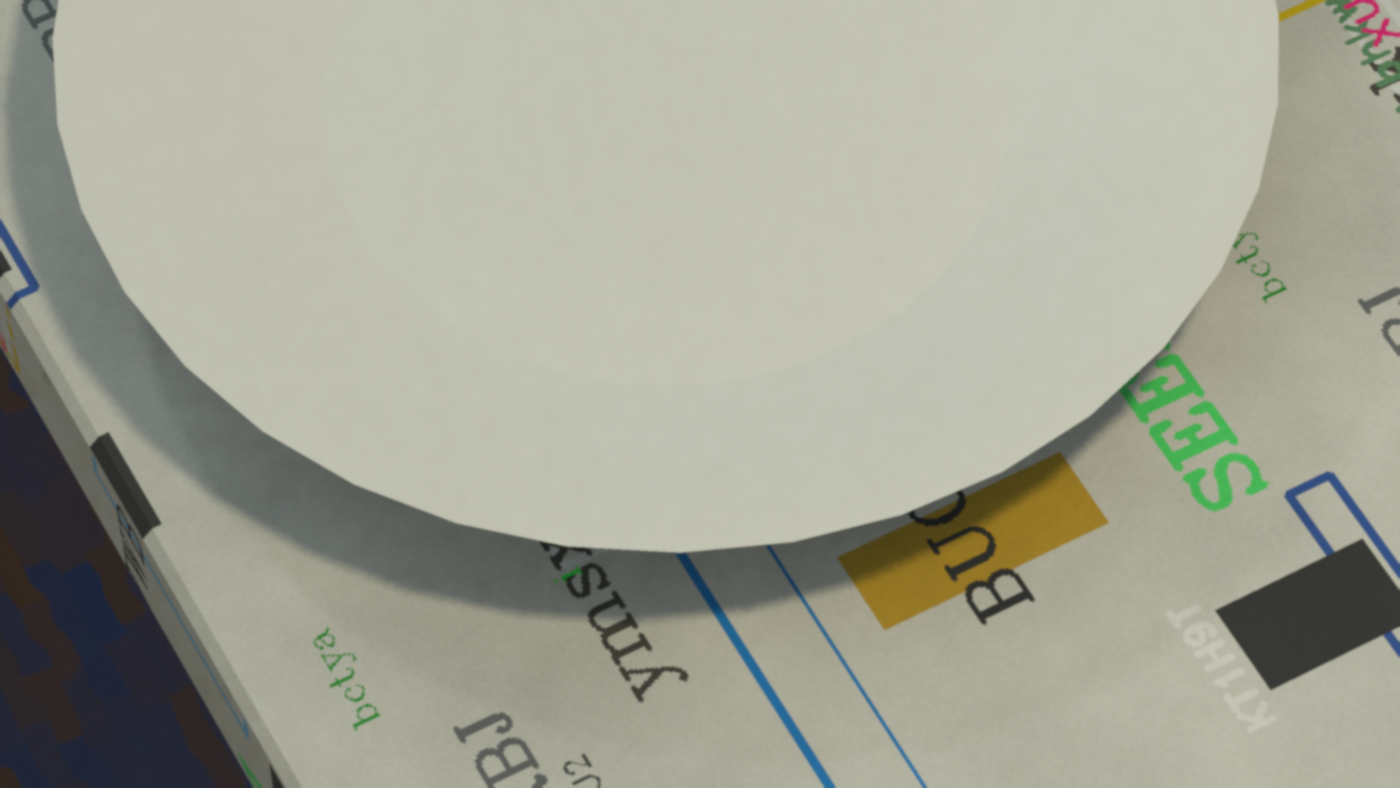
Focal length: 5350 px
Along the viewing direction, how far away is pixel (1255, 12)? 94.4 centimetres
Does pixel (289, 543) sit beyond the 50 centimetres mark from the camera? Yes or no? yes
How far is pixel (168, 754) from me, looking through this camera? 193.8 centimetres
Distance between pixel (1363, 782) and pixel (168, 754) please 109.5 centimetres
